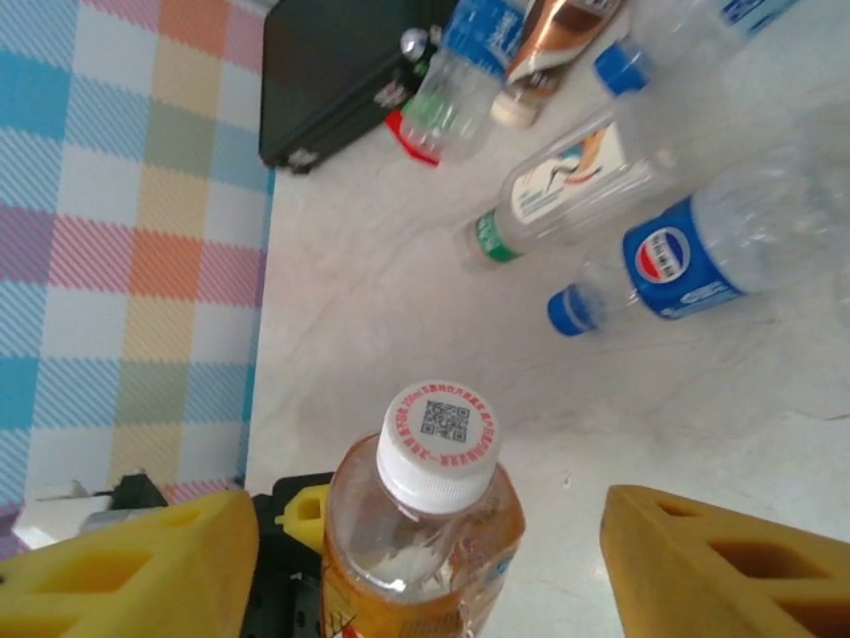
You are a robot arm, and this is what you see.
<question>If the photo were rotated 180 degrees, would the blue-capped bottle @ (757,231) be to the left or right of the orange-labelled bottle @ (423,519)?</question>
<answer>left</answer>
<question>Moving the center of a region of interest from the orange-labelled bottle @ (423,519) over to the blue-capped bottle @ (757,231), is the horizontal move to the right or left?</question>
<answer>right</answer>
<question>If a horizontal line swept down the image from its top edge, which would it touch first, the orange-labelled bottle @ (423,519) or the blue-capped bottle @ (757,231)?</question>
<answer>the blue-capped bottle</answer>
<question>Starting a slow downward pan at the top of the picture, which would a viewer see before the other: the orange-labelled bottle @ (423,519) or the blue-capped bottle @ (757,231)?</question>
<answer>the blue-capped bottle</answer>
